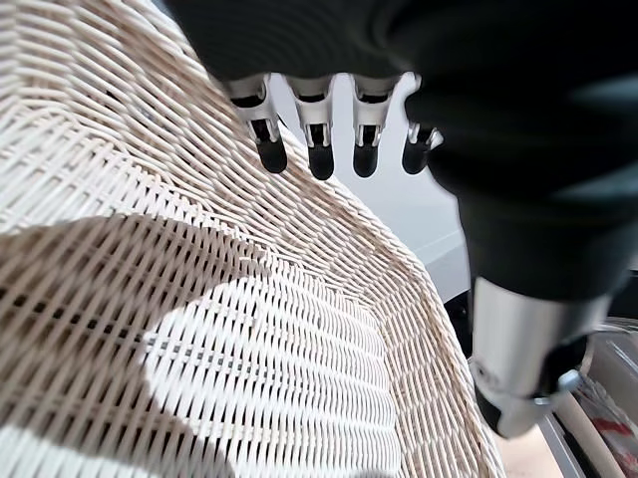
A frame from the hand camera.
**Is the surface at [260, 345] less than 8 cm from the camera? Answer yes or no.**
No

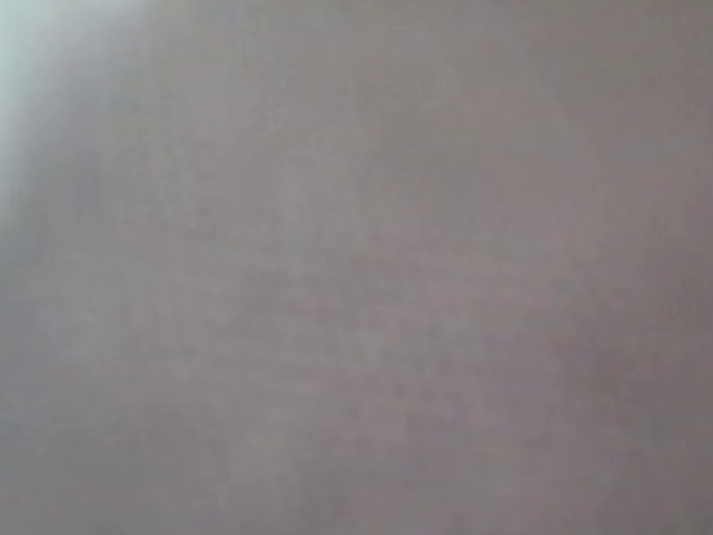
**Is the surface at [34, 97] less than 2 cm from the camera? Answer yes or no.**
No

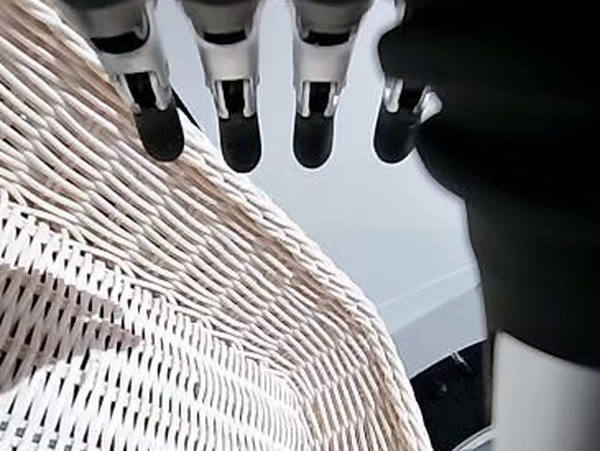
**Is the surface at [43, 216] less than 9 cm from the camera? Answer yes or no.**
No

